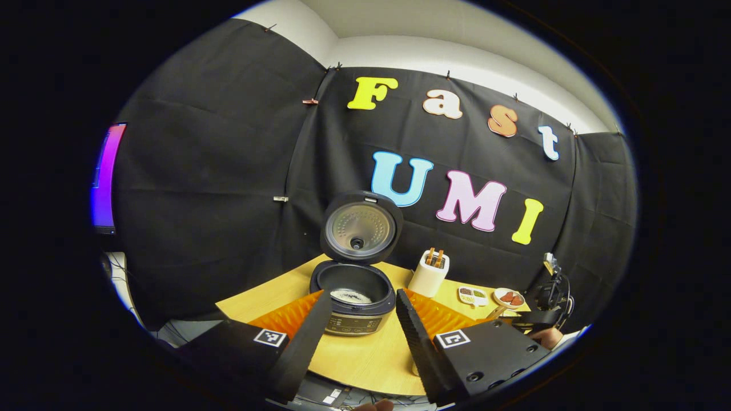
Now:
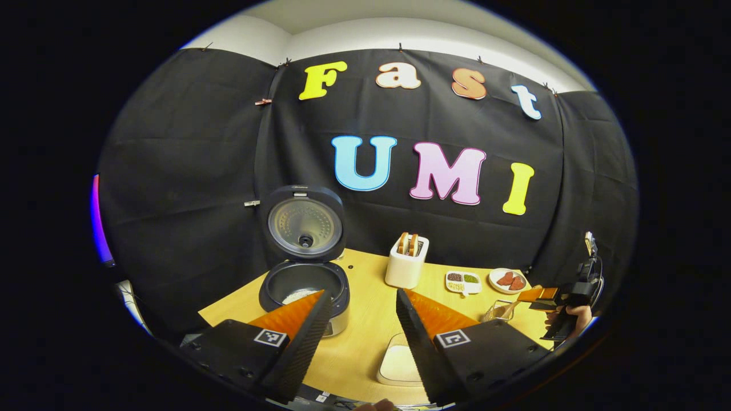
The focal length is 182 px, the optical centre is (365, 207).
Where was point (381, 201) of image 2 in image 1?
[409, 217]
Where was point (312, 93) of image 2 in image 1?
[361, 104]
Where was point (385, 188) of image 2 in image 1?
[415, 206]
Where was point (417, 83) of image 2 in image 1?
[459, 114]
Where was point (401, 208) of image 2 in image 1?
[426, 226]
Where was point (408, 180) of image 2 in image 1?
[437, 203]
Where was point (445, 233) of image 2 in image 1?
[460, 253]
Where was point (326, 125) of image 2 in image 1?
[370, 138]
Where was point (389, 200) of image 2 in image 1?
[417, 218]
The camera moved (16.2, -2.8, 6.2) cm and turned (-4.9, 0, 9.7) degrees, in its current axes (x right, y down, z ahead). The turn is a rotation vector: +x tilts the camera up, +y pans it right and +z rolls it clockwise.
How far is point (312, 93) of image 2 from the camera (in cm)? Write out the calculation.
In image 1: (361, 104)
Lens distortion: too large to triangulate
Depth ≈ 86.6 cm
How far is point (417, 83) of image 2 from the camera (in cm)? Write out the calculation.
In image 1: (459, 114)
Lens distortion: too large to triangulate
Depth ≈ 71.6 cm
